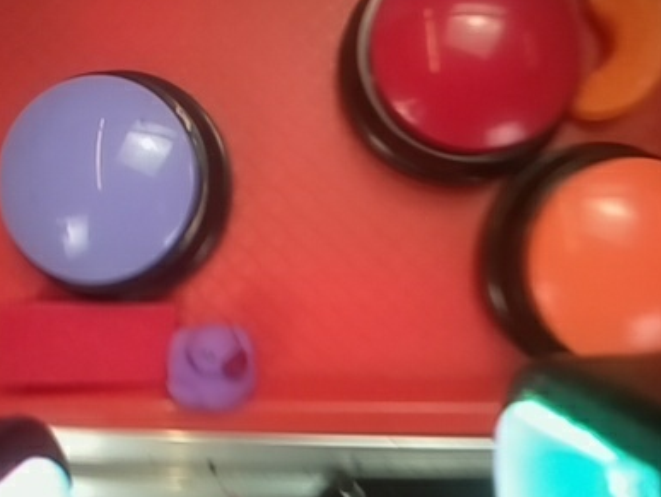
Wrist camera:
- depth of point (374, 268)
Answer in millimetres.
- 210 mm
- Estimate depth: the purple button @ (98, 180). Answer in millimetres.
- 177 mm
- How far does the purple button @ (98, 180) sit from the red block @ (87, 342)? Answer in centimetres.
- 5.7 cm
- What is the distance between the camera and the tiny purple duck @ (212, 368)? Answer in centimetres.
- 18.4 cm
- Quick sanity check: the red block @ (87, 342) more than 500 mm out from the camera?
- no
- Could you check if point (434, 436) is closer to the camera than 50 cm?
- yes
